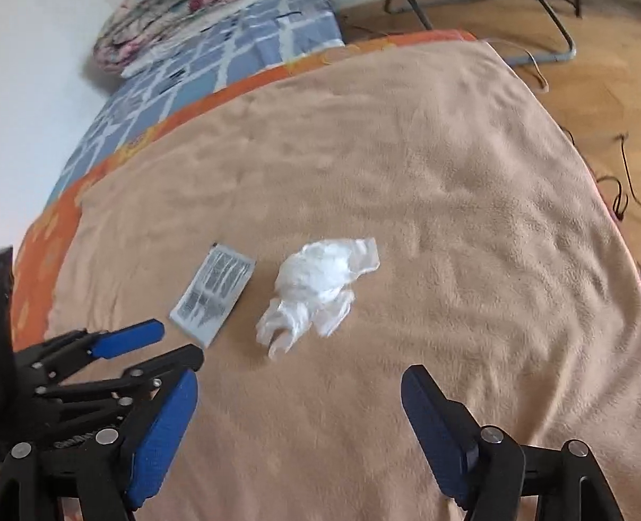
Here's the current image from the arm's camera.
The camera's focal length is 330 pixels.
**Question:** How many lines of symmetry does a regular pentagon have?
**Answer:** A regular pentagon has five lines of symmetry.

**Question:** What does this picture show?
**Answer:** Two black grippers, one with bright blue pads, reach over a bed-like surface covered with a beige blanket, where a crumpled white item and a small flat packet with printed text are lying.

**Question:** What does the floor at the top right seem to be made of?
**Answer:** It looks like wood or a wood-effect material.

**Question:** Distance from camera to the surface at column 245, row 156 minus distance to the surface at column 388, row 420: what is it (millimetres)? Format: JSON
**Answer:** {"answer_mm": 159}

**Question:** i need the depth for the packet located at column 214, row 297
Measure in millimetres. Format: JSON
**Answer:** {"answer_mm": 256}

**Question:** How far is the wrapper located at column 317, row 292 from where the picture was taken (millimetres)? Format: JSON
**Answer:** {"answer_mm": 196}

